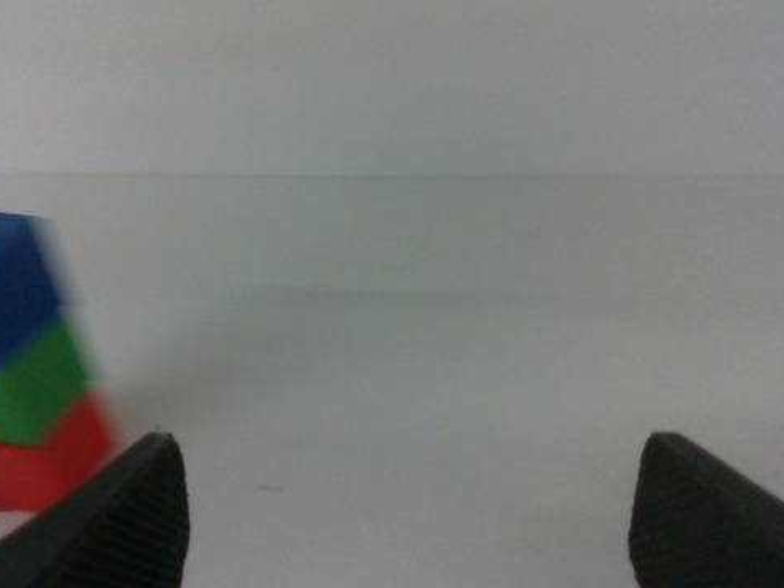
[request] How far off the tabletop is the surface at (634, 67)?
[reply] 8.3 cm.
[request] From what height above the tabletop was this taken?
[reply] 29.8 cm.
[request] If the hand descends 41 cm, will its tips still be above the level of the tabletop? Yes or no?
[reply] No.
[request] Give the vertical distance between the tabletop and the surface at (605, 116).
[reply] 4.5 cm.
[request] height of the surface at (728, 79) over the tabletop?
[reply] 7.4 cm.
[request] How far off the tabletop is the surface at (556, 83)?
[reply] 7.1 cm.
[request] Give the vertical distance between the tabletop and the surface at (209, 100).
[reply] 5.8 cm.
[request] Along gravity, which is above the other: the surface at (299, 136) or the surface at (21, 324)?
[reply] The surface at (21, 324).
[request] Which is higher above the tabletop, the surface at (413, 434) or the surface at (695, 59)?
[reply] The surface at (695, 59).
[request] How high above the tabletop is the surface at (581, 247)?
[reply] 0.0 cm.
